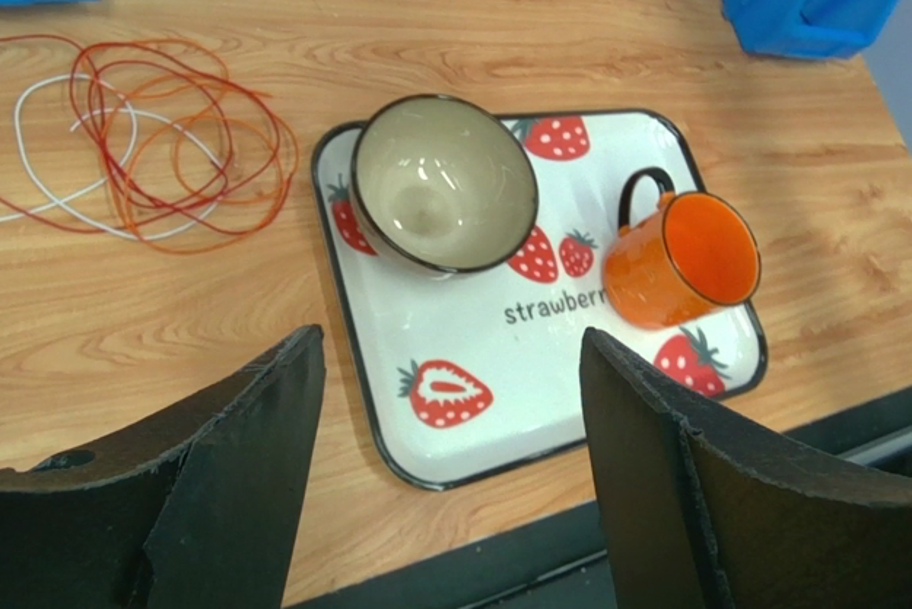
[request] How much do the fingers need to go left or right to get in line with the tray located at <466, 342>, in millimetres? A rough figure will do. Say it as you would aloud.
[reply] Right six millimetres
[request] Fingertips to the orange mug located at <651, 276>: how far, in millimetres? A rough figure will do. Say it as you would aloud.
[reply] Three hundred forty millimetres
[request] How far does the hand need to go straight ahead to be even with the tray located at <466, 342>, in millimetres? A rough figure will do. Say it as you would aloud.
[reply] One hundred sixty-five millimetres
